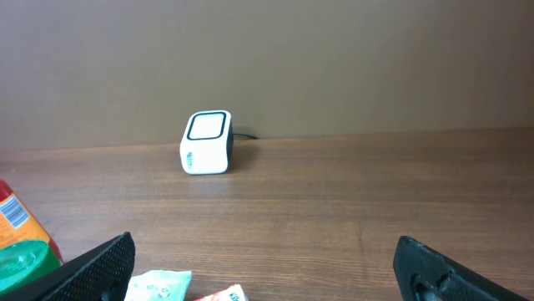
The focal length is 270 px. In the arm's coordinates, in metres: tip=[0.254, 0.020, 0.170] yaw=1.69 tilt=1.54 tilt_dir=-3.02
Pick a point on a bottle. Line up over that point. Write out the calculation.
Bottle: at (21, 228)
Where the gripper would land: below the image
Gap right in the image ≈ -0.266 m
Gap up in the image ≈ 0.147 m
Image right, in the arm's axes = (cos(yaw), sin(yaw)) = (cos(1.69), sin(1.69)) = (-0.119, 0.993)
Image up, in the arm's axes = (-sin(yaw), cos(yaw)) = (-0.993, -0.119)
Move = gap right × image right + gap up × image up = -0.266 × (-0.119, 0.993) + 0.147 × (-0.993, -0.119) = (-0.114, -0.282) m
Goal = tip + move = (0.254, 0.020) + (-0.114, -0.282) = (0.140, -0.262) m
Length of the move = √((-0.114)² + (-0.282)²) = 0.304 m
Lined up to begin with (within 0.02 m)? 0.304 ≥ 0.02, so no
